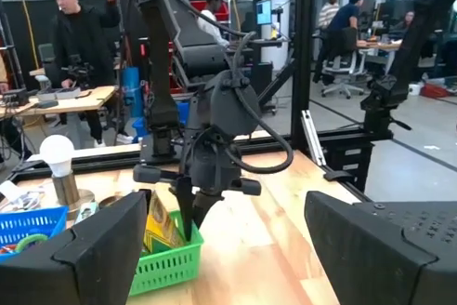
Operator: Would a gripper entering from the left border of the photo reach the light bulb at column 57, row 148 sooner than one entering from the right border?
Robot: yes
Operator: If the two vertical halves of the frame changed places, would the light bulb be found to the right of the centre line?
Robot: yes
